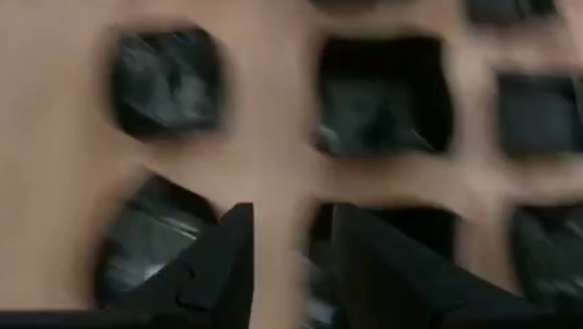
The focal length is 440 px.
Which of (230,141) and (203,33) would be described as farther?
(203,33)

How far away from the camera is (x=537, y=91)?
0.301 metres

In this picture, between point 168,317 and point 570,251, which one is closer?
point 168,317

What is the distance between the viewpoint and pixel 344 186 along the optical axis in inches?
11.10

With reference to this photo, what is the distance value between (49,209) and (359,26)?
0.819 feet

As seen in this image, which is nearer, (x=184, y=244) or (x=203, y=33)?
(x=184, y=244)

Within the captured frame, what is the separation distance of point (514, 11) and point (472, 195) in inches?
5.63

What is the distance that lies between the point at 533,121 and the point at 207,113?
0.699ft

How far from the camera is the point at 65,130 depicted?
294 millimetres

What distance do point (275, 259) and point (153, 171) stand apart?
98 mm

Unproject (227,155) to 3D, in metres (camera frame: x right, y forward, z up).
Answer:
(-0.042, 0.288, 0.006)

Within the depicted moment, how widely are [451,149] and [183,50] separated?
19.7 centimetres

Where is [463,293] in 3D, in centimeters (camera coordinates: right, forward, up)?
(2.5, 6.6, -1.9)

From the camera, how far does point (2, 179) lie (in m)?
0.281

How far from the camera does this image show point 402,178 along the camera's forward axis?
284mm

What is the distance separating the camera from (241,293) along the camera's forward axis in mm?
81

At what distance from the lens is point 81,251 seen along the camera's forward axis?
26.7cm

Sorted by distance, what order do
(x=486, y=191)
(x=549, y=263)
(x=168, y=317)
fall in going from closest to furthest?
(x=168, y=317), (x=549, y=263), (x=486, y=191)

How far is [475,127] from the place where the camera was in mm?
296

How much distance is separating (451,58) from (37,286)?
31.1cm

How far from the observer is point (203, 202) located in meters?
0.269

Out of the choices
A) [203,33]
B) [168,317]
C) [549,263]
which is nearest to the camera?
[168,317]

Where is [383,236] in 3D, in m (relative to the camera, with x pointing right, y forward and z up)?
(0.018, 0.087, -0.014)
